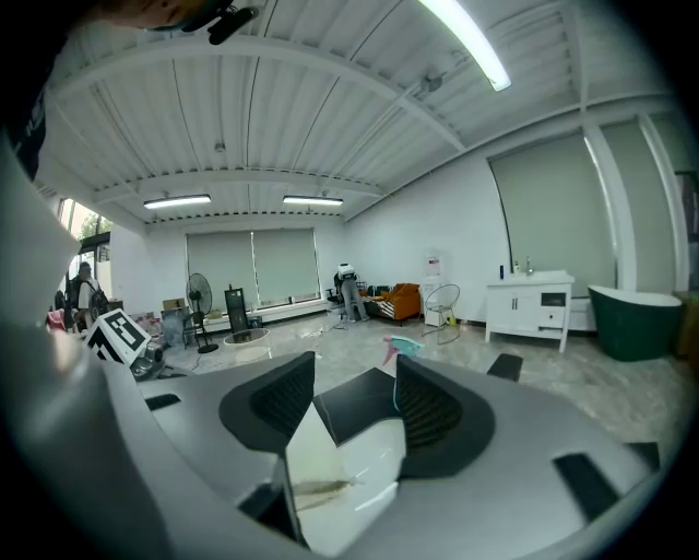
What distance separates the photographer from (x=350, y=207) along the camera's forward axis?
433.8 centimetres

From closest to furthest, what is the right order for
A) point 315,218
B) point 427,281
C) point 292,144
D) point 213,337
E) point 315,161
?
1. point 292,144
2. point 315,161
3. point 427,281
4. point 213,337
5. point 315,218

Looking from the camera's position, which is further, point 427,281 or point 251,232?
point 251,232

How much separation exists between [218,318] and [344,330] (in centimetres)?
314.3

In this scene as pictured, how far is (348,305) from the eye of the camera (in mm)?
3329

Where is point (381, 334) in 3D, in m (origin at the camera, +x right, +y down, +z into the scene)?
(0.492, 0.948, 2.603)

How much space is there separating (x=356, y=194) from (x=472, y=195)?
93.10 inches

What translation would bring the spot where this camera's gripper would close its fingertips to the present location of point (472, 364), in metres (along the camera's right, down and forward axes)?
(1.227, 0.842, 1.229)

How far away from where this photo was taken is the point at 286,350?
92.68 inches

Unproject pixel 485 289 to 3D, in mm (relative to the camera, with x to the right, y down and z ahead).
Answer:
(1954, 190, 2027)

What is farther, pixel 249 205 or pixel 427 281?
pixel 249 205

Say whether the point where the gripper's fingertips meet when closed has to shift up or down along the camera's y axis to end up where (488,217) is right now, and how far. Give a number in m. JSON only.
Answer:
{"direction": "up", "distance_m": 0.899}

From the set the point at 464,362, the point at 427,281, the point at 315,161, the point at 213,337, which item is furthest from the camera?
the point at 213,337

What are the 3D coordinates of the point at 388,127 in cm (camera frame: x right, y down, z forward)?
(45.0, -183.5, 160.4)

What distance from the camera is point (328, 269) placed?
15.878 feet

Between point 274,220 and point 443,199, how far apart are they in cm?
391.2

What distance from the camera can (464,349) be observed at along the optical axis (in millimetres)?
1642

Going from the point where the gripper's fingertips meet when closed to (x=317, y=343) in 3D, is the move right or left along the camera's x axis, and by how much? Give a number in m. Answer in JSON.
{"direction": "left", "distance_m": 0.547}

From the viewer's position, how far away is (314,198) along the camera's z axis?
9.075ft

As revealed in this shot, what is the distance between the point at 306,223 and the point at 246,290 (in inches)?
94.99

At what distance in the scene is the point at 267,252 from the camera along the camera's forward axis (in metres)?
4.091

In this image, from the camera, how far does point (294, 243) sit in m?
4.459

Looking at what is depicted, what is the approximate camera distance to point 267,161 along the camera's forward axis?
1947 mm

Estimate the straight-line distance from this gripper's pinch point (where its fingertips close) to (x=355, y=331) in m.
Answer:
2.917

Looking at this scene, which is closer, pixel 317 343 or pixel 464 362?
pixel 464 362

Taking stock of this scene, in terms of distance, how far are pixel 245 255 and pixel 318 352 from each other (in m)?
3.215

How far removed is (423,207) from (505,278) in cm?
182.0
